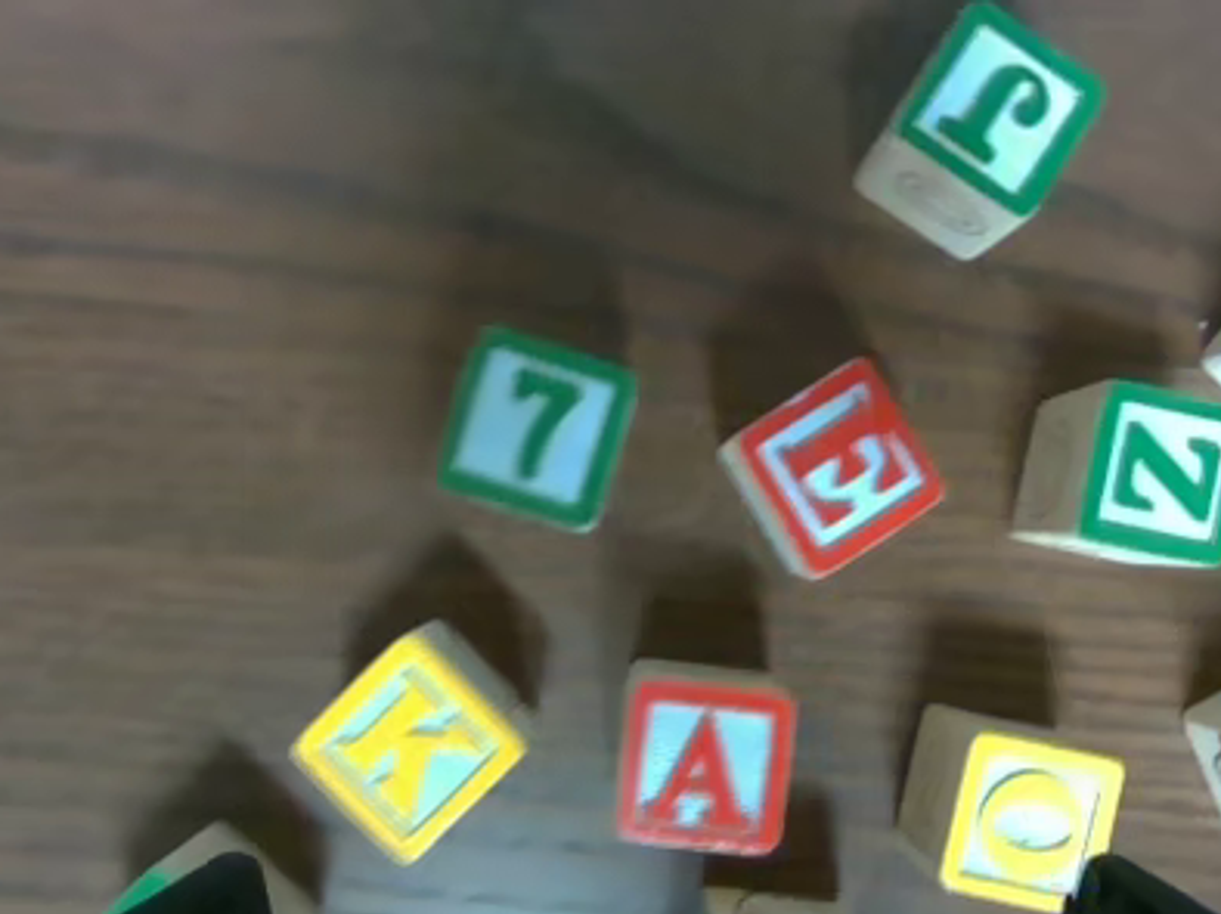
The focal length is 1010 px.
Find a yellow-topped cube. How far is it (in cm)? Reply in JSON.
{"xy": [1008, 800], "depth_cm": 18.3}
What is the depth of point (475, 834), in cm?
20.9
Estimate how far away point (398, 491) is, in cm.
20.7
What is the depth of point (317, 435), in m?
0.206
